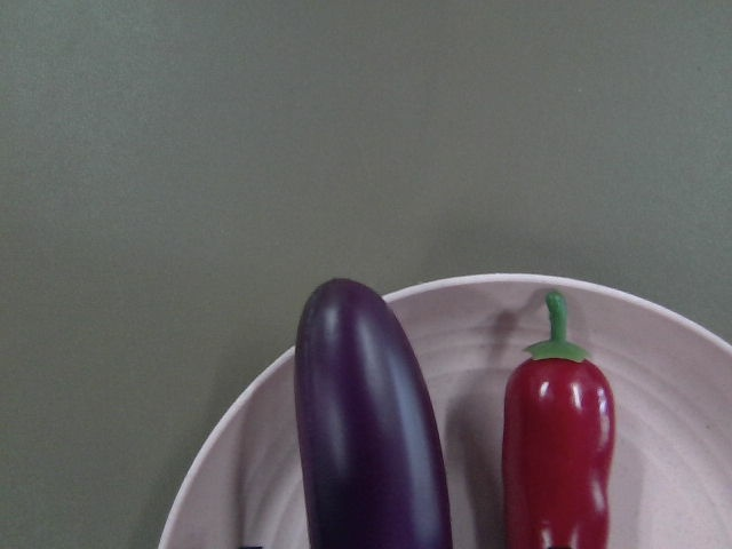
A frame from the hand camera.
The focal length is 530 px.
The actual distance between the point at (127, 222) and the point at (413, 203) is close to 11.2 centimetres.
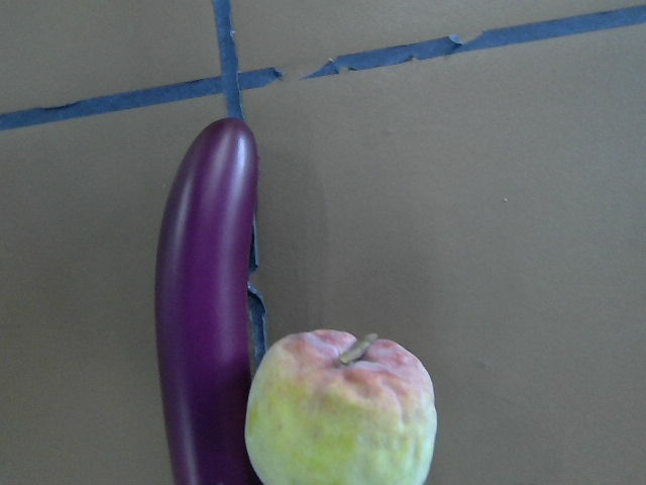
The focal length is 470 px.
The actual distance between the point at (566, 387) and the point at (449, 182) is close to 11.7 centimetres.
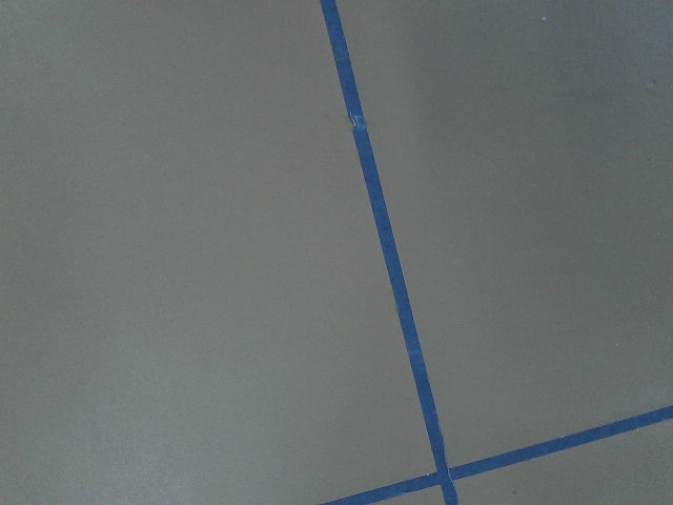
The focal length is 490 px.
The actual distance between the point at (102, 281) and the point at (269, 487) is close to 18.7 centimetres.
